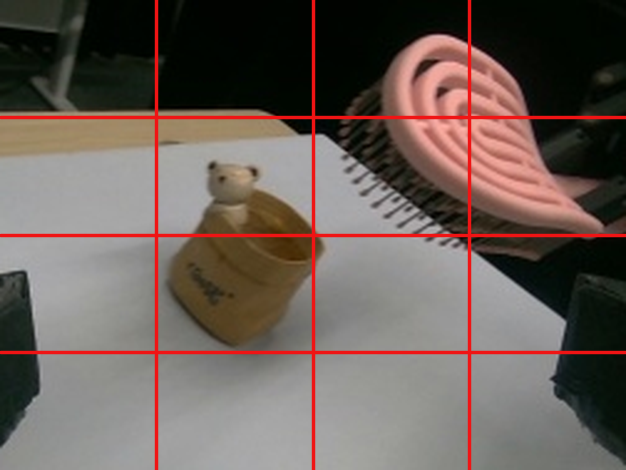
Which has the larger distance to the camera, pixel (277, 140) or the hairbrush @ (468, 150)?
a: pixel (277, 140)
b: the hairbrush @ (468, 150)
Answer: a
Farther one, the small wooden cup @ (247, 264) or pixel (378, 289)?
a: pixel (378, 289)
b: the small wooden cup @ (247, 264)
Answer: a
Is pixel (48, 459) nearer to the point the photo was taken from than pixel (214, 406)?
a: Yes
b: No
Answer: a
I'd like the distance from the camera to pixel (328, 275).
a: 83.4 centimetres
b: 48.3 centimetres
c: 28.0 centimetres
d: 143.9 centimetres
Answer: b
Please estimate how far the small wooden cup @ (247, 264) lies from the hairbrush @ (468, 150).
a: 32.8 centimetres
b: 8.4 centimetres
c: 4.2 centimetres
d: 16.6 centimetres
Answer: d
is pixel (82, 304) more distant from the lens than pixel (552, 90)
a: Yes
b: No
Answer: b
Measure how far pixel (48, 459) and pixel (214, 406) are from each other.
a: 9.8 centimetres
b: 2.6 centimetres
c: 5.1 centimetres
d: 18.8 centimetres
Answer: a
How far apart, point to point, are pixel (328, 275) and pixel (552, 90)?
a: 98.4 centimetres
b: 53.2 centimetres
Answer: a
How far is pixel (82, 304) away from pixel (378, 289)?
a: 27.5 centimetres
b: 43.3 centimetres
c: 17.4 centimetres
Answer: a
